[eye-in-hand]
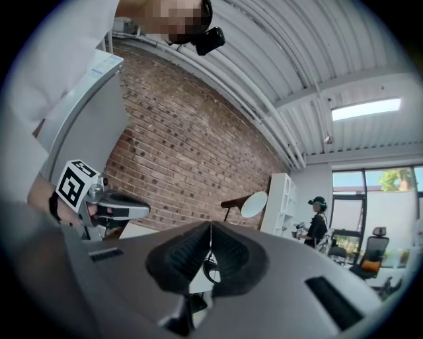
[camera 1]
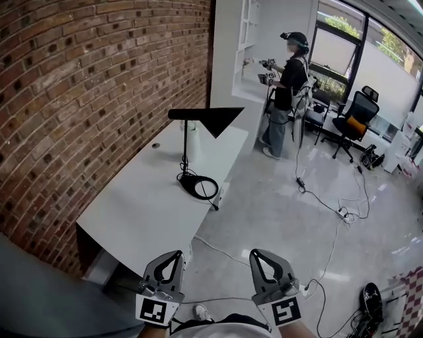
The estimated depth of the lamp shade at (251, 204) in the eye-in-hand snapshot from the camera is 1.4 feet.
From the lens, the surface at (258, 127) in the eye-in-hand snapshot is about 5.4 feet away.
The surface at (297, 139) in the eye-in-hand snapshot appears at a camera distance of 6.1 feet.
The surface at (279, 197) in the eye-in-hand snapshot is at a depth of 4.6 feet.
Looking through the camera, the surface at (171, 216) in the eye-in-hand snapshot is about 2.7 feet away.
